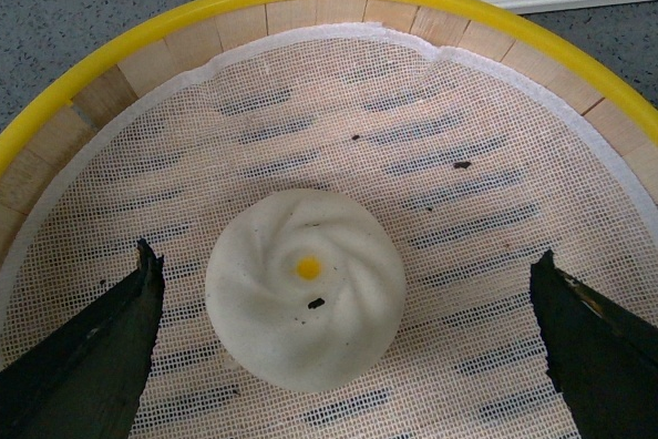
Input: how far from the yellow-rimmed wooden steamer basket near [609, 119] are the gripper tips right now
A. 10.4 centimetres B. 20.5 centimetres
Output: A.
